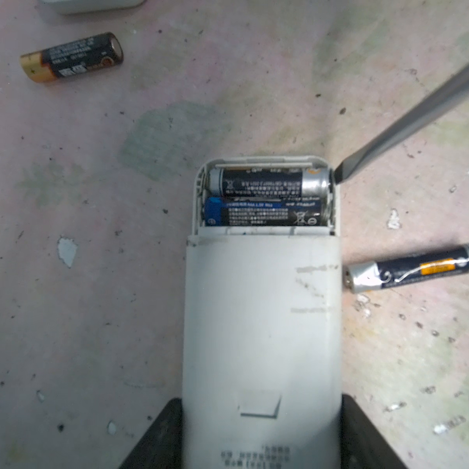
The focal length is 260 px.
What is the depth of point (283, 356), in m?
0.083
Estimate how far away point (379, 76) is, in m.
0.103
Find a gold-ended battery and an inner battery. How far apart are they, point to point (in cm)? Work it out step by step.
Gold-ended battery: at (71, 57), depth ≈ 11.4 cm
Inner battery: at (258, 215), depth ≈ 9.5 cm
Gap in the image plane ≈ 10.5 cm
Depth gap = 11.4 - 9.5 = 1.9 cm
Distance = sqrt(gap in the image plane^2 + depth gap^2) = sqrt(10.5^2 + 1.9^2) = 10.7 cm
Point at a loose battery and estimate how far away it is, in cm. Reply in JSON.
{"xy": [415, 268], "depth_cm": 8.9}
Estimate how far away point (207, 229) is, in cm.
9.3
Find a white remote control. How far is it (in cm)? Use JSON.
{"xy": [262, 324], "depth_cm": 8.5}
